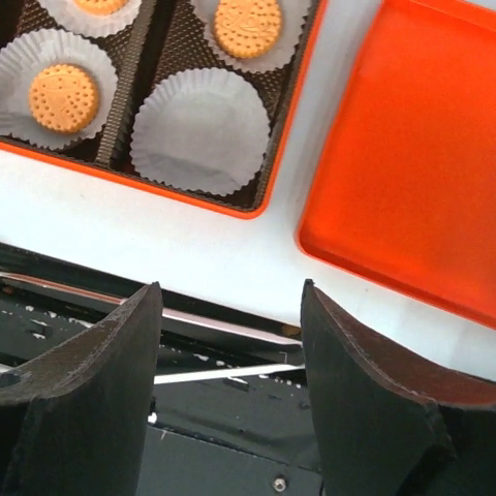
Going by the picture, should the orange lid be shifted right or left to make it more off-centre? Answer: right
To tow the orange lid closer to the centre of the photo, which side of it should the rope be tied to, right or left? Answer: left
